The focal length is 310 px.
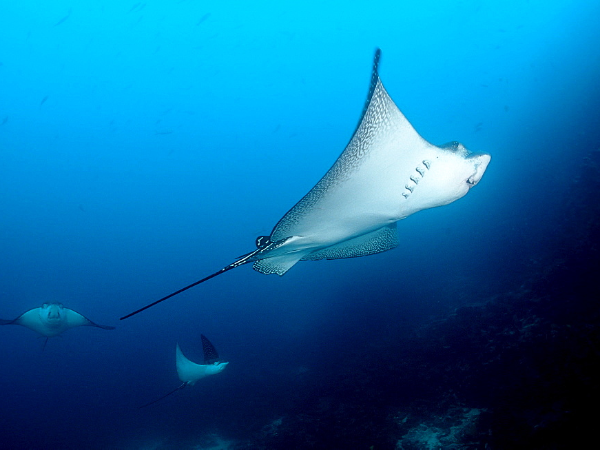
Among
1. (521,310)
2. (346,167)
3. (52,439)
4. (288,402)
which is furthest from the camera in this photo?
(52,439)

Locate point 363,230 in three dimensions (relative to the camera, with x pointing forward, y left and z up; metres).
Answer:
(3.75, -0.75, -0.07)

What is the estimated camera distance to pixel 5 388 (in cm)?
1923

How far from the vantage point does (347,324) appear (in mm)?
12312

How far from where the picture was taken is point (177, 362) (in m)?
7.36

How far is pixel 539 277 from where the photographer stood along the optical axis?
6957 mm

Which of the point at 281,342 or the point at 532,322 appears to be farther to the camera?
the point at 281,342

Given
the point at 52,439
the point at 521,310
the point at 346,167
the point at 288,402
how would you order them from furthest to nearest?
the point at 52,439
the point at 288,402
the point at 521,310
the point at 346,167

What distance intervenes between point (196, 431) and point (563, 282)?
892 centimetres

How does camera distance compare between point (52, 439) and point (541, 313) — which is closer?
point (541, 313)

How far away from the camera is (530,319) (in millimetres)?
5696

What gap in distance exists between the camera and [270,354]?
44.3 ft

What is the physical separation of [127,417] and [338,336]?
7931mm

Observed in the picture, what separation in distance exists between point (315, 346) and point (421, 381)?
6.27 m

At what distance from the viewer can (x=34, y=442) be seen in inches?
387

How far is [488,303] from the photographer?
24.7 feet

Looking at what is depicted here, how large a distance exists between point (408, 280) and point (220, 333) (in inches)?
584

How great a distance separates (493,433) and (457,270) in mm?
9949

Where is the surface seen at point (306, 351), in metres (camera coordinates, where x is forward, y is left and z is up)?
(11.51, -0.24, -4.70)

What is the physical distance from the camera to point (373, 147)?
8.37 ft

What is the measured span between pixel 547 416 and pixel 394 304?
29.2 feet

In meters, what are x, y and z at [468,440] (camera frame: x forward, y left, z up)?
(4.05, -2.16, -2.76)

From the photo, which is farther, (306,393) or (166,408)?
(166,408)
